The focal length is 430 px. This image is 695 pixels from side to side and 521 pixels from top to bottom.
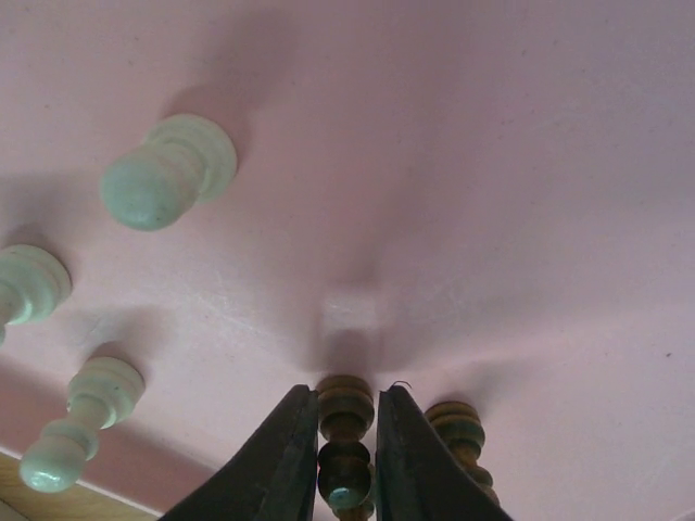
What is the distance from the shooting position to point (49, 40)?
72 mm

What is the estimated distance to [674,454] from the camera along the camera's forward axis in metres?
0.121

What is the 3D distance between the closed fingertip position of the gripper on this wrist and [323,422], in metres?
0.009

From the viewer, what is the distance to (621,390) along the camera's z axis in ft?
0.359

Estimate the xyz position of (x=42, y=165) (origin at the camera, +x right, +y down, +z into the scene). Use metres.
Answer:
(-0.059, -0.018, 0.081)

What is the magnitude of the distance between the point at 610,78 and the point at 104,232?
0.336ft

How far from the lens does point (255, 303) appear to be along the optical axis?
0.096 metres

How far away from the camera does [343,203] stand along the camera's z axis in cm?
8.6

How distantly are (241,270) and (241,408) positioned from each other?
4.1 centimetres

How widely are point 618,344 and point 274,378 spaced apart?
0.279ft

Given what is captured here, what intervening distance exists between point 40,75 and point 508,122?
0.278 ft

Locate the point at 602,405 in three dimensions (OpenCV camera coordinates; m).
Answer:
(0.067, 0.039, 0.112)

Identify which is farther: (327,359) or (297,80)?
(327,359)

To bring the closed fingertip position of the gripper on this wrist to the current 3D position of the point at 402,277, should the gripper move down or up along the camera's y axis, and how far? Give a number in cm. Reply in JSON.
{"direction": "up", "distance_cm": 3.0}

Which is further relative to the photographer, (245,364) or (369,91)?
(245,364)

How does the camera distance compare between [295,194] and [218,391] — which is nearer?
[295,194]

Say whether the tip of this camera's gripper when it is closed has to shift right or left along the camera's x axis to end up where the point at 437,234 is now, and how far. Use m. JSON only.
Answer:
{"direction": "right", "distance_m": 0.018}

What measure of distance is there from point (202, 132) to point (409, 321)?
6.0 cm

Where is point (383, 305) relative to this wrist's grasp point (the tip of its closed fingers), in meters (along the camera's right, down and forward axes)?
(0.007, -0.023, 0.002)

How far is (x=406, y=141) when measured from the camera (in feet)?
0.263

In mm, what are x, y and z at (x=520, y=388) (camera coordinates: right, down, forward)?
(44, 33, 109)

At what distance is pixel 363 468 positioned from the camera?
0.282ft

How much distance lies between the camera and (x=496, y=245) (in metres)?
0.090

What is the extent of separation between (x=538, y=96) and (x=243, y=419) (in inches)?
4.01

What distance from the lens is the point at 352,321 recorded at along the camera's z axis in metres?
0.099
